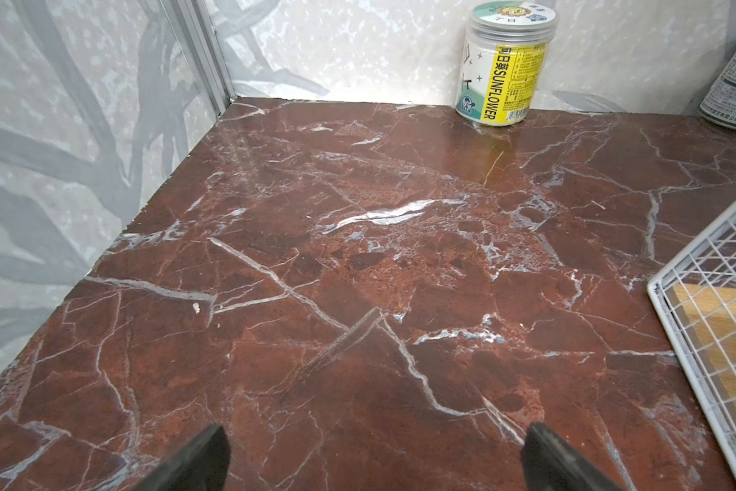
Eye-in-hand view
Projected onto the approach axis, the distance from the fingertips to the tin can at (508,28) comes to 271 millimetres.
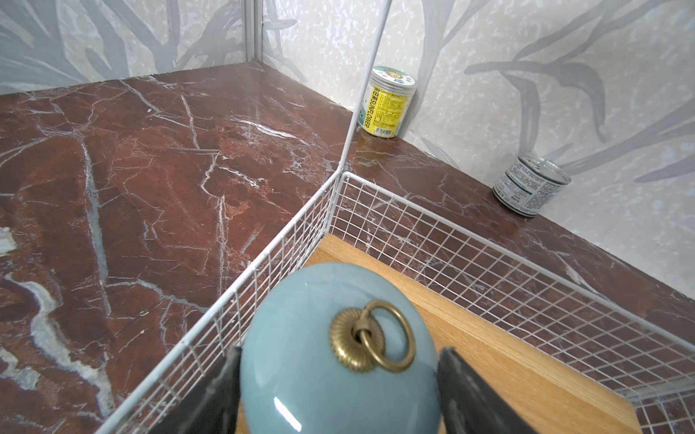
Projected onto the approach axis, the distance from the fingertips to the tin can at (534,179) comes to 273 millimetres.
